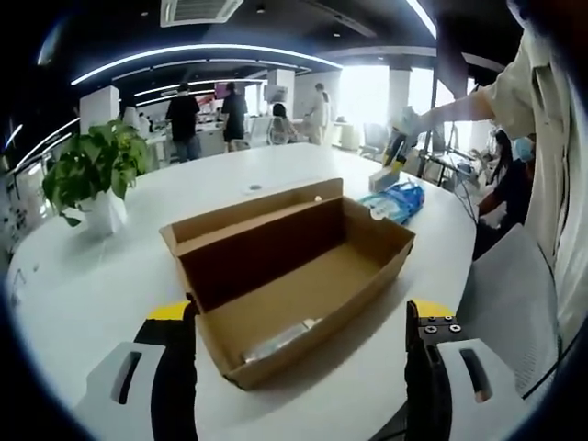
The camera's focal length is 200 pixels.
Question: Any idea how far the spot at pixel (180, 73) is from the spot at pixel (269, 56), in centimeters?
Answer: 261.9 cm

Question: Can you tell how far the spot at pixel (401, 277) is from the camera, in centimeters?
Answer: 29.5 cm

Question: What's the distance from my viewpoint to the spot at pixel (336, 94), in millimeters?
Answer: 4678 mm

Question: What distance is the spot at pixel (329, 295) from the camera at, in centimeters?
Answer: 26.5 cm

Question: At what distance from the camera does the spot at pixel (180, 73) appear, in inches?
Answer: 139.4 in

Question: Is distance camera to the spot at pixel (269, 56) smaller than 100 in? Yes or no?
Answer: no

